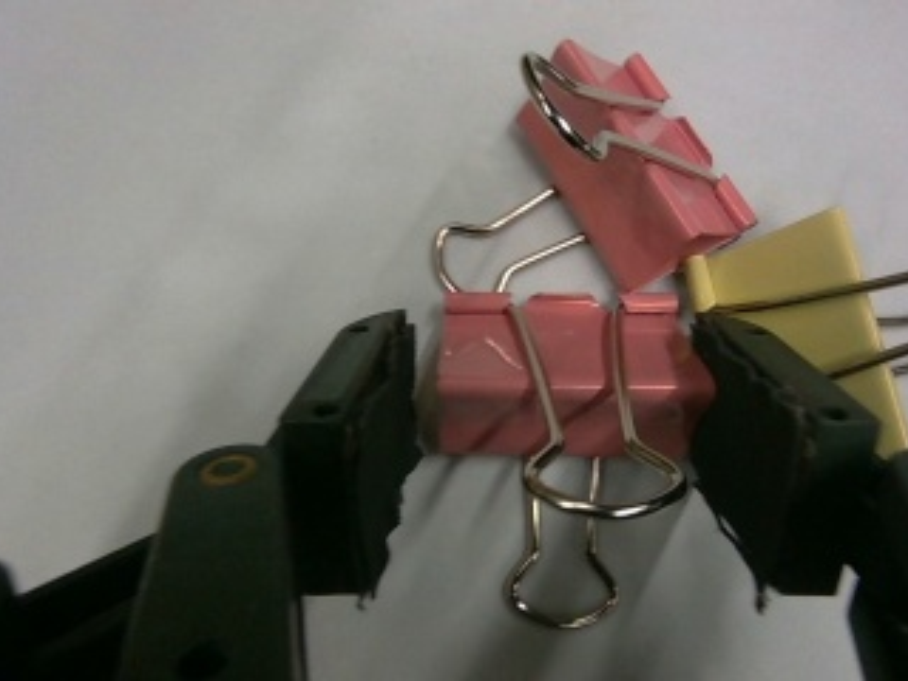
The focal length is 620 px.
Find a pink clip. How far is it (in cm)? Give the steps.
Location: (659, 214)
Edges: (558, 49), (689, 255)
Apparent span = √((689 - 558)² + (255 - 49)²) = 244 px
True span ≈ 4.2 cm
Distance from the camera = focal length × true span / apparent span = 620 × 4.2 / 244 = 10.7 cm
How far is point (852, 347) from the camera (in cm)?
9.2
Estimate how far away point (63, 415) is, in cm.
11.0
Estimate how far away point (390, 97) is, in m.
0.126
